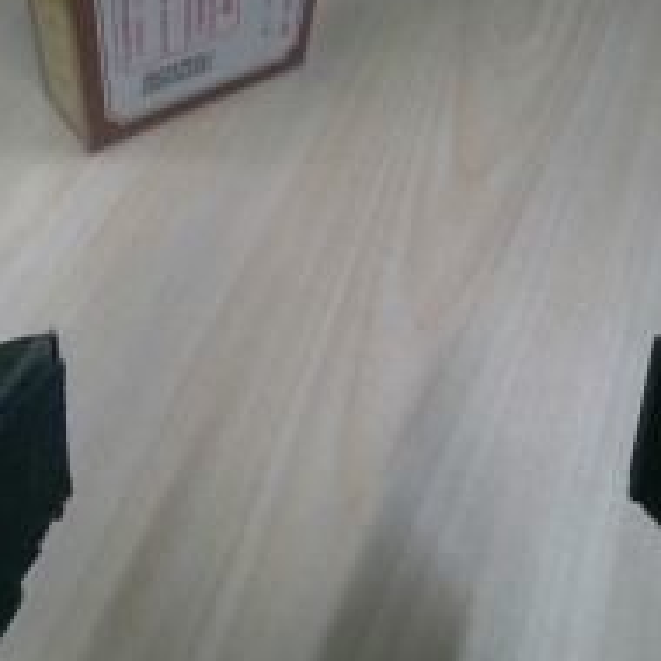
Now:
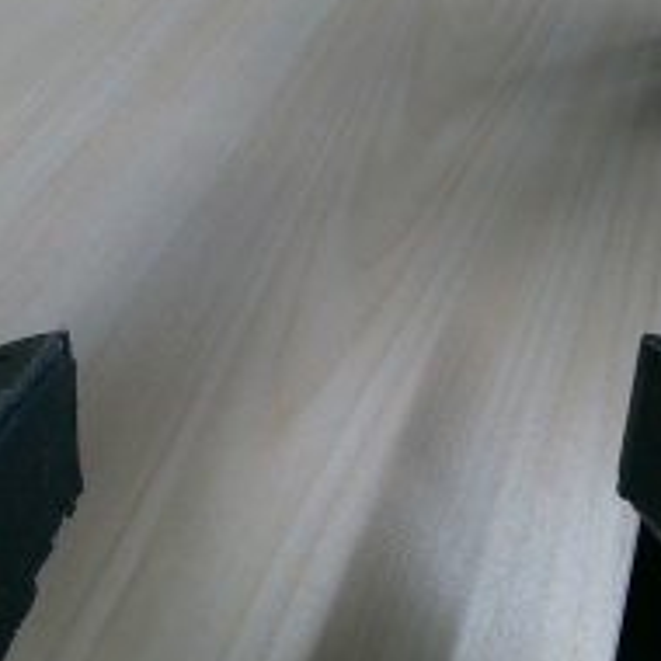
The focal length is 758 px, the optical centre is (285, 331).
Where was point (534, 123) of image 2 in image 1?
[586, 155]
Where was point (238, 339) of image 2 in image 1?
[300, 414]
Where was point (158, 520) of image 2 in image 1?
[233, 623]
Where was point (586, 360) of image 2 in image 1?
hidden
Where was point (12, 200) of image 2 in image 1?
[50, 269]
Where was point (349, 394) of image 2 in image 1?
[420, 470]
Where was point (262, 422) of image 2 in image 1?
[333, 507]
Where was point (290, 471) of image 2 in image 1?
[366, 559]
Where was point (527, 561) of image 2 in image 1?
[617, 645]
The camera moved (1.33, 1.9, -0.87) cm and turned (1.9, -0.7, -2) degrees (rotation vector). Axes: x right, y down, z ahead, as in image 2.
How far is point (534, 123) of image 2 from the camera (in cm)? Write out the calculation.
Match in image 1: (586, 155)
Lens distortion: small
Without the rotation = (586, 155) rotated by (-1.9, 0.7, 2) degrees = (600, 191)
Disparity in y = 191 - 123 = 68 px
Pixels from centre = 191 - 331 = -140 px
Depth = (focal length × move down - pixels from centre × move ahead) / disparity = (758 × 1.9 - (-140) × (-0.87)) / 68 = (1440.2 - 121.8) / 68 = 1318.4 / 68 = 19.4 cm
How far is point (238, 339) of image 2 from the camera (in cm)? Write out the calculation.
Match in image 1: (300, 414)
Lens distortion: small
Without the rotation = (300, 414) rotated by (-1.9, 0.7, 2) degrees = (306, 440)
Disparity in y = 440 - 339 = 101 px
Pixels from centre = 440 - 331 = 109 px
Depth = (focal length × move down - pixels from centre × move ahead) / disparity = (758 × 1.9 - 109 × (-0.87)) / 101 = (1440.2 - (-94.83)) / 101 = 1535.03 / 101 = 15.2 cm
